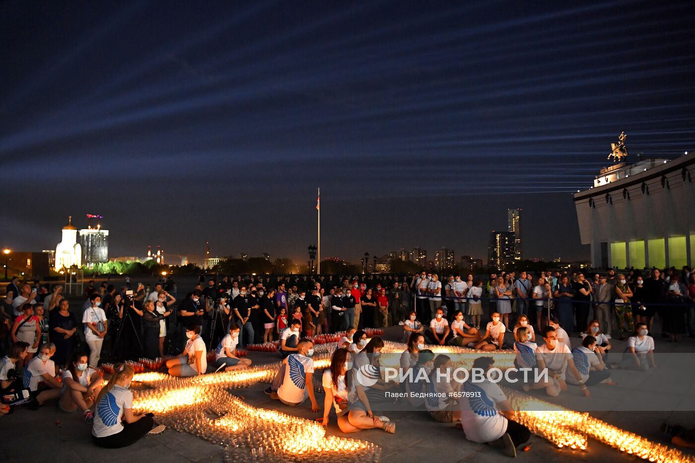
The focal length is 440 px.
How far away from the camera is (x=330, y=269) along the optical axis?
61.2 m

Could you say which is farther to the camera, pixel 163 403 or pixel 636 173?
pixel 636 173

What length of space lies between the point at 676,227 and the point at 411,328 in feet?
158

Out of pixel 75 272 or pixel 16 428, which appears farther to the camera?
pixel 75 272

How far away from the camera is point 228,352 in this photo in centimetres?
1095

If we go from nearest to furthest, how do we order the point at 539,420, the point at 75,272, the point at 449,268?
the point at 539,420 < the point at 75,272 < the point at 449,268

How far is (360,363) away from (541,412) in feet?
9.74

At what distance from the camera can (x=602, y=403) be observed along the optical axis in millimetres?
7930

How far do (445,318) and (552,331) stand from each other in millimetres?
5628

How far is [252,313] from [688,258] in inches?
1774

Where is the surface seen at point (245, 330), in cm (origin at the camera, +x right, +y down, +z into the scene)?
(-325, 318, 1422)

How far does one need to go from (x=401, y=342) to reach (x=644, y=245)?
5753 cm

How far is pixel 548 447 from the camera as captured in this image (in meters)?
6.06

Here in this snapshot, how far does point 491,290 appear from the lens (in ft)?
53.8

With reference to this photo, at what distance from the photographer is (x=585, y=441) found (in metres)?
6.04

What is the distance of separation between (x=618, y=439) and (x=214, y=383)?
716 centimetres

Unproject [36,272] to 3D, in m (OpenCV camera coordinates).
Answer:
(-38.49, 5.11, 55.06)

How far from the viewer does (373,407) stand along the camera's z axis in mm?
7941

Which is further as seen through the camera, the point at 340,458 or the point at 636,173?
the point at 636,173

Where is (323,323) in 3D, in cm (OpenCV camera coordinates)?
(-90, 345, 1661)

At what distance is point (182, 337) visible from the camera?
15078mm

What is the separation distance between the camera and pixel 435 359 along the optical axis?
7457mm

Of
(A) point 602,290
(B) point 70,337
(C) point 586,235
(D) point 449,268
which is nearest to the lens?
(B) point 70,337
